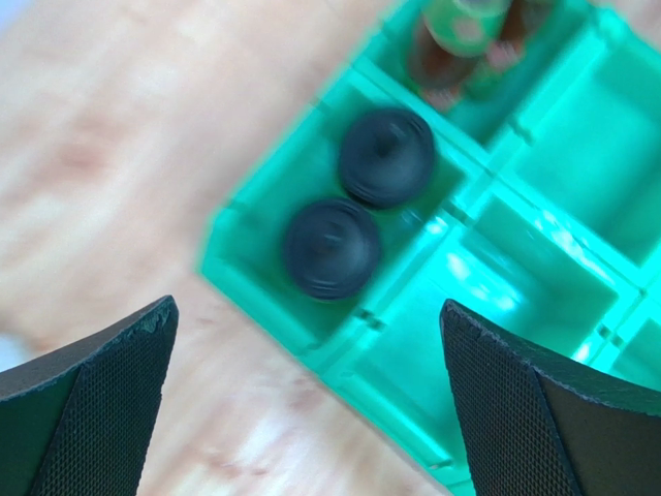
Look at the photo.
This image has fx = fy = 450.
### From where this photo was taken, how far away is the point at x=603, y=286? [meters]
0.295 meters

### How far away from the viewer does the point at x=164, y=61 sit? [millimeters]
392 millimeters

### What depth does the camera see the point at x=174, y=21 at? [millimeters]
396 millimeters

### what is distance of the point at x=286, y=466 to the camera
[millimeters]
353 millimeters

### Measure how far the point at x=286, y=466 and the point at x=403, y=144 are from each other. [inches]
10.4 inches

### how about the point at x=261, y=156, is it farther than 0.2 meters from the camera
yes

